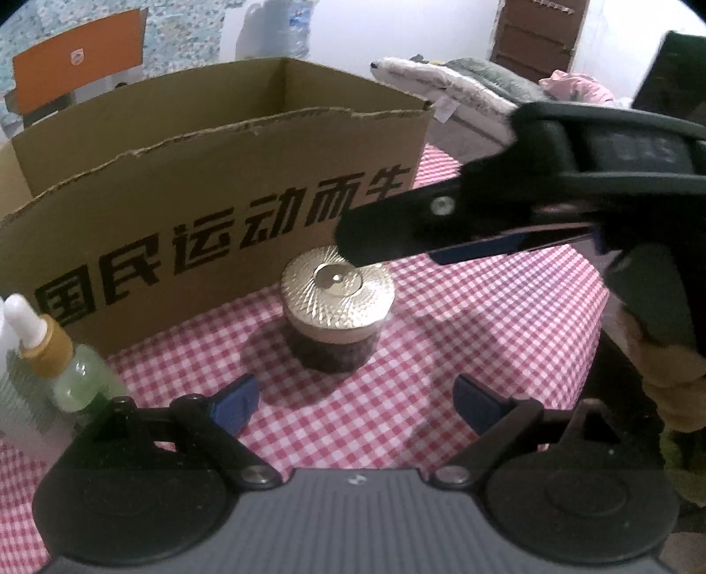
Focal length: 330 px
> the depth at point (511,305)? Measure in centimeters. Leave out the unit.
23
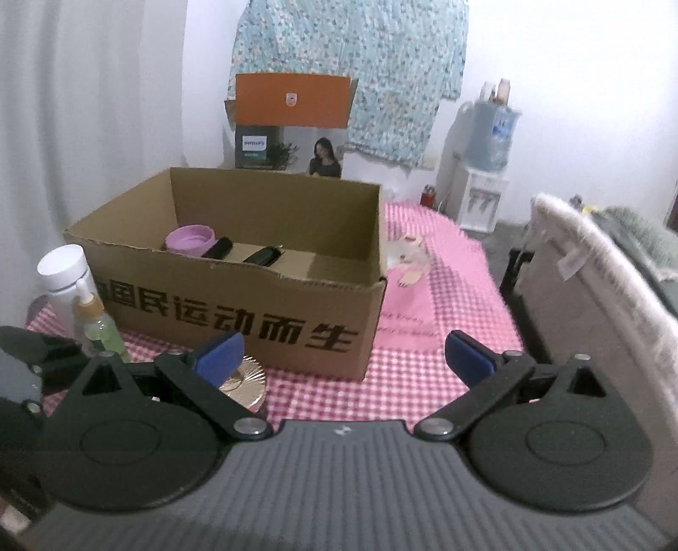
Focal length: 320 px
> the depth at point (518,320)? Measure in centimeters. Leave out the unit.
74
